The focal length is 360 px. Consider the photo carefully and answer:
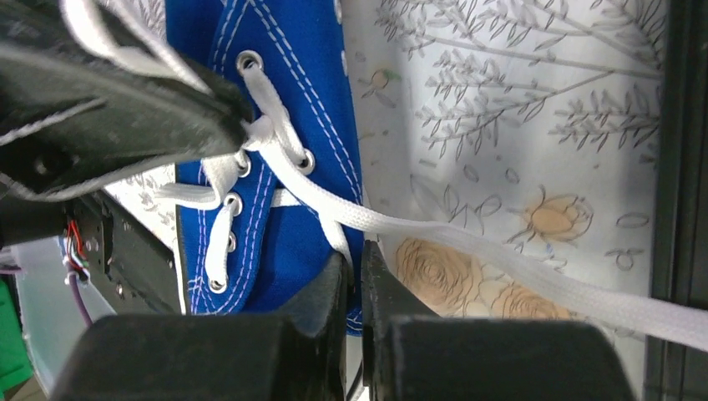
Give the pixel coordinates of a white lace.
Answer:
(336, 235)

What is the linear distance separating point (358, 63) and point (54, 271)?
57.8 centimetres

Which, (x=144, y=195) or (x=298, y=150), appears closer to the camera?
(x=298, y=150)

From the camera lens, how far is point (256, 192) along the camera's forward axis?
131mm

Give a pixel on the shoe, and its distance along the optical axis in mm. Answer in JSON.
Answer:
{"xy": [275, 100], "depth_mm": 117}

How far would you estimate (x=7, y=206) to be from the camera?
0.347m

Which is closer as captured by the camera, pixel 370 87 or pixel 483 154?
pixel 483 154

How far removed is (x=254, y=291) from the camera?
5.68 inches

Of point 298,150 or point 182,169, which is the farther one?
point 182,169

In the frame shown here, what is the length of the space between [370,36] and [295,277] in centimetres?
10.7

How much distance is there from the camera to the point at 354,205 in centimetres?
12.5

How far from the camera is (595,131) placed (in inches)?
4.60

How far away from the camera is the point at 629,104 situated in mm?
110

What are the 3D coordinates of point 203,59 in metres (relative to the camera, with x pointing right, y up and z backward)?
(-0.053, 0.049, -0.123)

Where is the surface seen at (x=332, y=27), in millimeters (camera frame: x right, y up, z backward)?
(-8, 58, -118)

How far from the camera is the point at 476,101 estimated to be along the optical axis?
13.7 cm

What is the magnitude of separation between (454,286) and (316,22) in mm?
116

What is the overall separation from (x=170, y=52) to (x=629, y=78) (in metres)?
0.131

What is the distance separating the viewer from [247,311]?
0.145m
